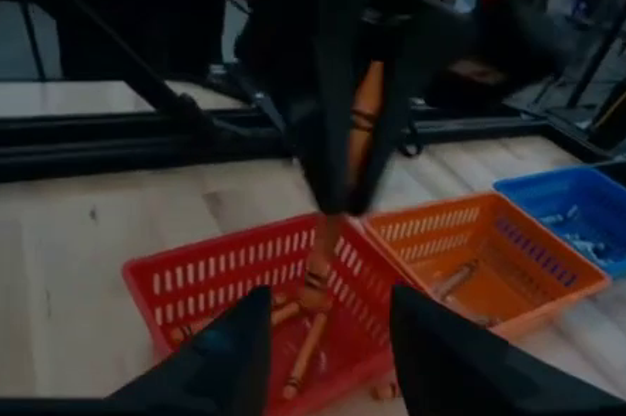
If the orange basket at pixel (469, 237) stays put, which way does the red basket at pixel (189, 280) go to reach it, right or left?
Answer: right
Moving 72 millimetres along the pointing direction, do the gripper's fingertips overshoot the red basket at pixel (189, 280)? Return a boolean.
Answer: false
